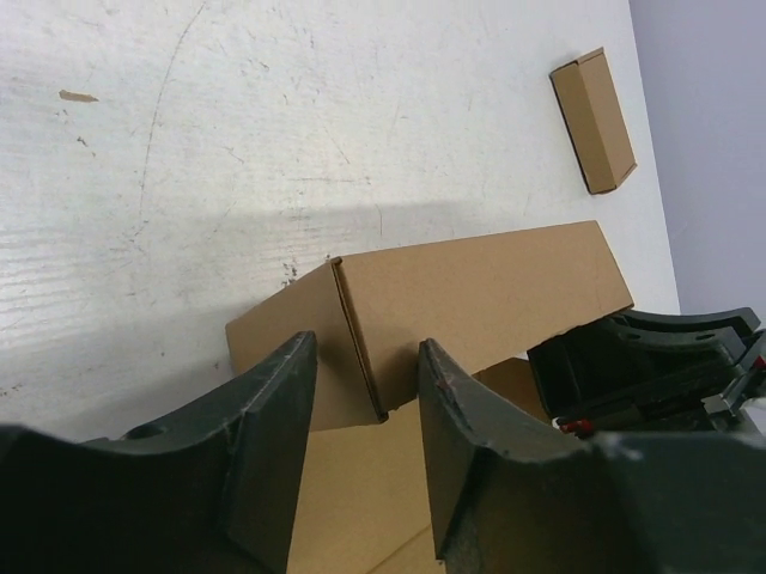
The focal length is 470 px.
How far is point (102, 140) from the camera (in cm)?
18.1
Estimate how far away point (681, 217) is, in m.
0.696
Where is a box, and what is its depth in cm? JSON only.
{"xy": [583, 84], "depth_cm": 44.1}
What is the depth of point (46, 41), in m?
0.171
